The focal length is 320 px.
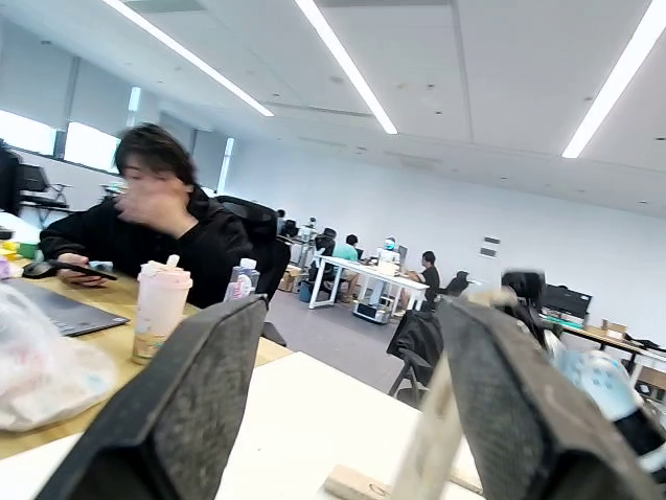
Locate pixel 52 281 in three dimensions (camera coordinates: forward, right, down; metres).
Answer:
(0.847, -0.734, 0.085)

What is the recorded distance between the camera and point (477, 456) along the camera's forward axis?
68 millimetres

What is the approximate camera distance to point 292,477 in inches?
15.58

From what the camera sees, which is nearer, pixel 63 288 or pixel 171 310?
pixel 171 310

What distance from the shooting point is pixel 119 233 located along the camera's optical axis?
1025 mm

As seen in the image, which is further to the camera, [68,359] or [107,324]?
[107,324]

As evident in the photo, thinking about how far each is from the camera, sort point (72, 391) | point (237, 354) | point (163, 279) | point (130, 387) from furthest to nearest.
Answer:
1. point (163, 279)
2. point (72, 391)
3. point (237, 354)
4. point (130, 387)

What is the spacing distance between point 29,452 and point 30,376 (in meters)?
0.10

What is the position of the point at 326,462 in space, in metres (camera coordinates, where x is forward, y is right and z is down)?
(0.437, -0.009, 0.307)

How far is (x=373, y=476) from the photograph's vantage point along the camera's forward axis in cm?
43.3

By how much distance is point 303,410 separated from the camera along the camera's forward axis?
1.796 feet

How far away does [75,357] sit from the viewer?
459 mm

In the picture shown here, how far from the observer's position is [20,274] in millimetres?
825

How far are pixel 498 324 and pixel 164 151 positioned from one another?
1009 mm

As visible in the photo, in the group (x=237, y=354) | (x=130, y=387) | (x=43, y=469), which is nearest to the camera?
(x=130, y=387)

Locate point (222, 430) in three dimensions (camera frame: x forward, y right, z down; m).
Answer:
(0.068, -0.024, 0.040)

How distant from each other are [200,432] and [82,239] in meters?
1.26

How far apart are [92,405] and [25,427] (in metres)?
0.08

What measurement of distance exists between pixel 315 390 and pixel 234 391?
60.3cm

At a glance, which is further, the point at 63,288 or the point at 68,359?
the point at 63,288

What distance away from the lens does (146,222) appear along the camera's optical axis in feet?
3.08

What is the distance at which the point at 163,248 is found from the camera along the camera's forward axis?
0.99 metres

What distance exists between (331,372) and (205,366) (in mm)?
709
